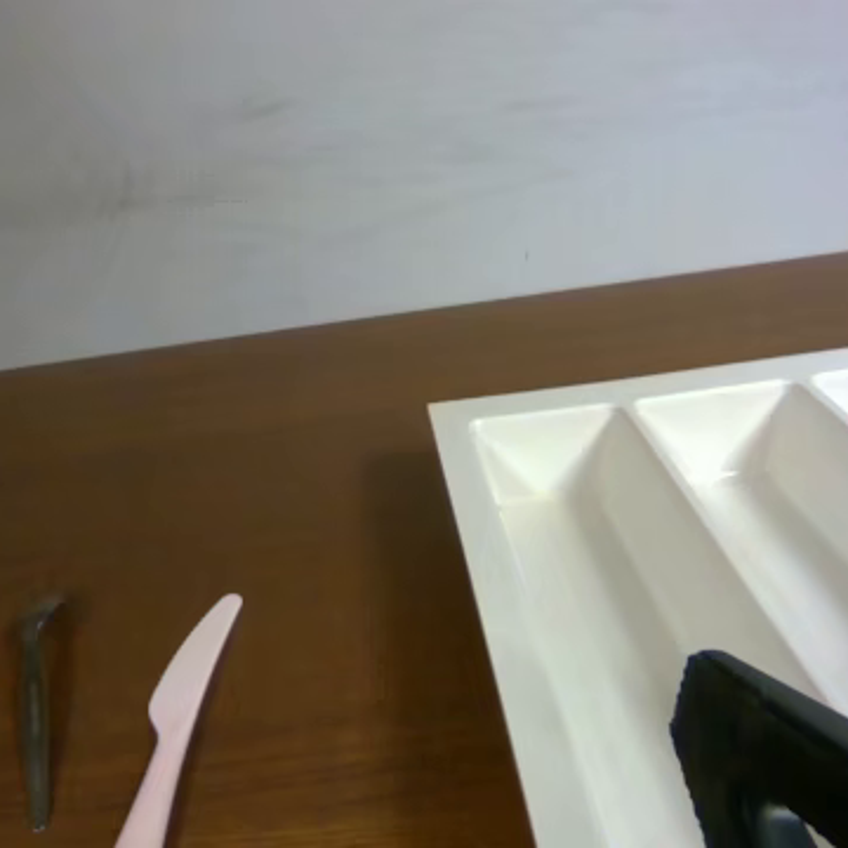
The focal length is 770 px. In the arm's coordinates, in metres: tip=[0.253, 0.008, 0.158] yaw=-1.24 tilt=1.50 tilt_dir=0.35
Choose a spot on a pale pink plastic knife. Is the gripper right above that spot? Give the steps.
Pale pink plastic knife: pixel (184, 681)
Spot straight below the gripper: below the image
Error right in the image ≈ -0.081 m
Error up in the image ≈ 0.156 m
Image right, in the arm's axes = (cos(yaw), sin(yaw)) = (cos(-1.24), sin(-1.24)) = (0.325, -0.946)
Image up, in the arm's axes = (-sin(yaw), cos(yaw)) = (0.946, 0.325)
Move = error right * image right + error up * image up = -0.081 * (0.325, -0.946) + 0.156 * (0.946, 0.325) = (0.121, 0.127) m
Target = tip + move = (0.253, 0.008) + (0.121, 0.127) = (0.374, 0.135) m
Length of the move = sqrt(0.121^2 + 0.127^2) = 0.175 m
Lined up (within 0.02 m)? 0.175 >= 0.02, so no
